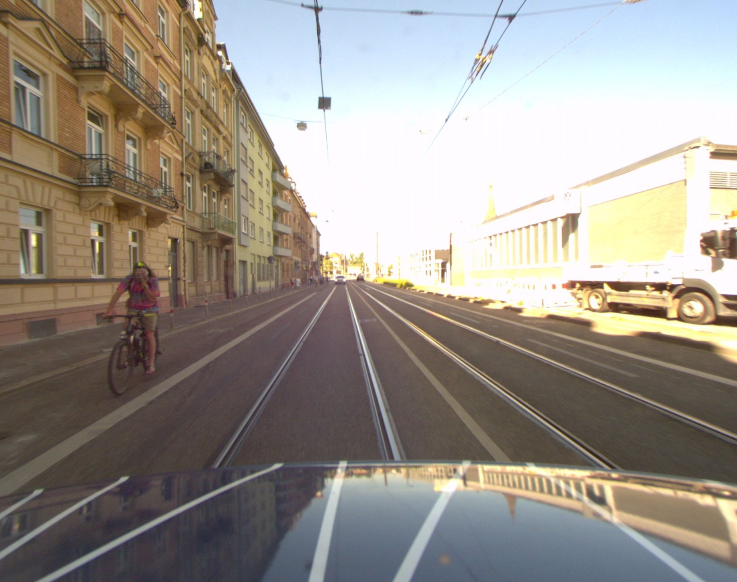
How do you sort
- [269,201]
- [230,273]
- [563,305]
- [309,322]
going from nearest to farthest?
[309,322] < [563,305] < [230,273] < [269,201]

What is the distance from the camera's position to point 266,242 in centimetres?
3587

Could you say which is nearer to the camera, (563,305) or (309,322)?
(309,322)

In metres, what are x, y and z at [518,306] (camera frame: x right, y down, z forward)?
(6.70, 0.66, 17.07)

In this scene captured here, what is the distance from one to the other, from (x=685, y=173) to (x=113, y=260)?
2023 centimetres

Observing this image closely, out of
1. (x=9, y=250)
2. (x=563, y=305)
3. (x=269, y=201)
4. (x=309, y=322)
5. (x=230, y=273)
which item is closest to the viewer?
(x=9, y=250)

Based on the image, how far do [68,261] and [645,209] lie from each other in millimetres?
20644

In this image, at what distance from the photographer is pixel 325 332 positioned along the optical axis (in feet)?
35.4

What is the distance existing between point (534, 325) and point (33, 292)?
14022 mm

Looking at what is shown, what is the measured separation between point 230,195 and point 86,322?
627 inches

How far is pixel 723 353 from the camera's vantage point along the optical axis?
25.0 feet

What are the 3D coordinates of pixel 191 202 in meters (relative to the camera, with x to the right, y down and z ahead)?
(-9.34, -4.64, 18.33)

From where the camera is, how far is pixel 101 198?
392 inches

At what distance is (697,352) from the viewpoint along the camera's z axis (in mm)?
7573

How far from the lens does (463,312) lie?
15771 mm

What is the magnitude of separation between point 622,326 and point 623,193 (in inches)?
328

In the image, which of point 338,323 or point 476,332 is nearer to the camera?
point 476,332

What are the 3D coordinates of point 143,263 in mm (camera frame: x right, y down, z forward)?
(-8797, -1079, 13552)

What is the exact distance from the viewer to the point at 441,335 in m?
9.98

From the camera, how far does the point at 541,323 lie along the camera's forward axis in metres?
12.5

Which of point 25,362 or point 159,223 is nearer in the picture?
point 25,362

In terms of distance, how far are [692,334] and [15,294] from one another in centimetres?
1634

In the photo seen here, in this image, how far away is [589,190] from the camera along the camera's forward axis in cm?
1881
